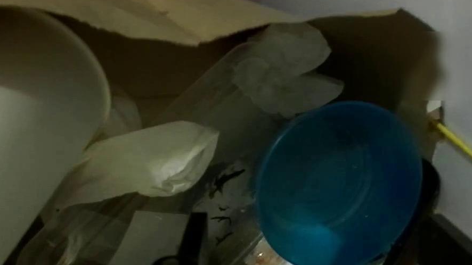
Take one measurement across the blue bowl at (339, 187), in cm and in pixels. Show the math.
Actual size ≈ 12.0 cm
Edges: (287, 260), (389, 112)
Size in pixels = √((389 − 287)² + (260 − 112)²) = 180 px
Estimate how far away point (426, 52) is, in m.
0.230
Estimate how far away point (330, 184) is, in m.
0.312
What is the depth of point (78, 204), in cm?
21.9
